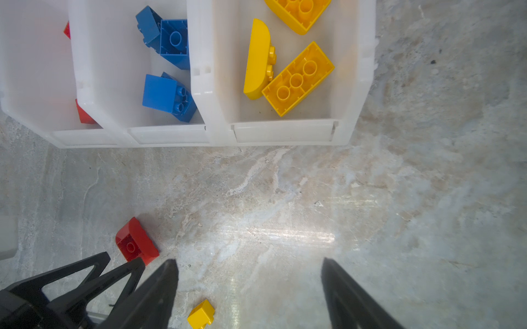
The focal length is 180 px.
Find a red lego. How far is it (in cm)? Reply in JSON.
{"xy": [134, 243], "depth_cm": 25.3}
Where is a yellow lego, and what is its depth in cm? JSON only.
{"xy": [258, 73], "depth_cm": 17.8}
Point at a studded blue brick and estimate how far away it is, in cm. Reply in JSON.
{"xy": [167, 96], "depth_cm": 19.8}
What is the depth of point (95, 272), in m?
0.232
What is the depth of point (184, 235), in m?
0.256
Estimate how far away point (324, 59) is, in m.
0.176
